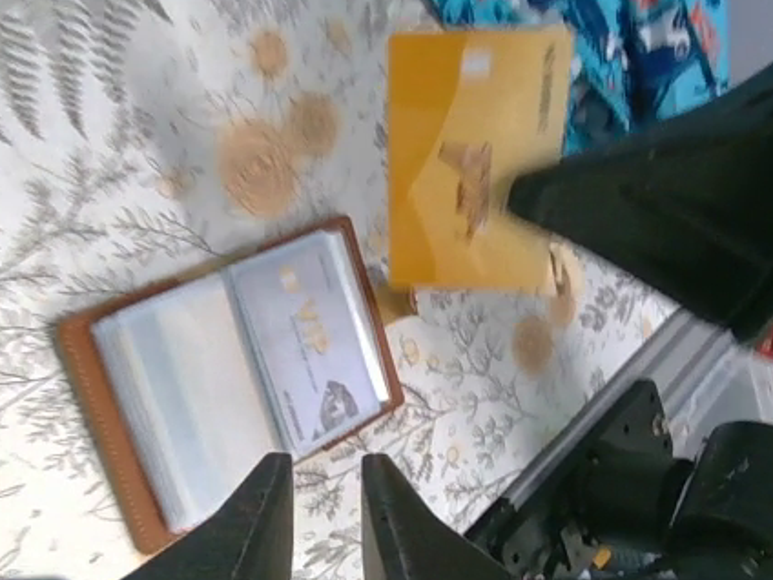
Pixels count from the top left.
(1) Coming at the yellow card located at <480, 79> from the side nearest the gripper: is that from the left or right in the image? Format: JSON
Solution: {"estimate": "left"}
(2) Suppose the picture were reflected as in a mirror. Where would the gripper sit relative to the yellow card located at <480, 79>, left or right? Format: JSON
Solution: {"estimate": "right"}
